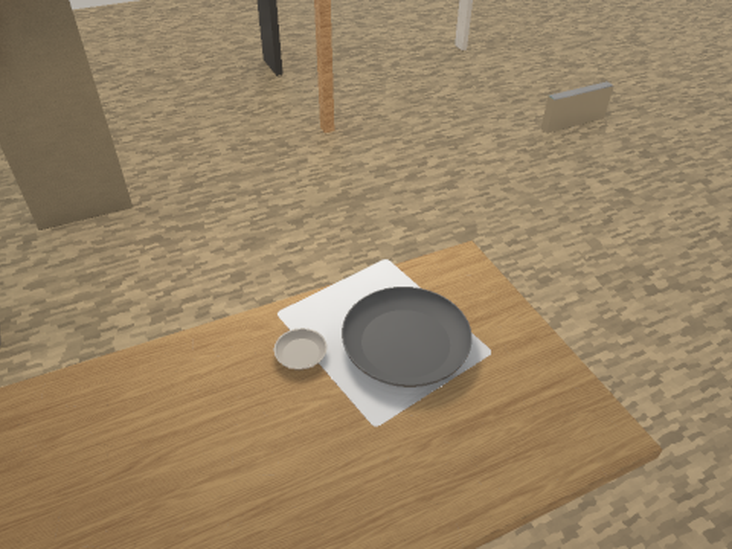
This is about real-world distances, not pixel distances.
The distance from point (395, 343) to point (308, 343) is 15.7 centimeters.
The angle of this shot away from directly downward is 47°.
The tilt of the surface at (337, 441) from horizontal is 0°.
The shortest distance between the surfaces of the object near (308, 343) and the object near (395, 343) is 2.9 centimeters.
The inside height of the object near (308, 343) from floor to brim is 1.3 centimeters.
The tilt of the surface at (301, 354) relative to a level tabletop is 0°.
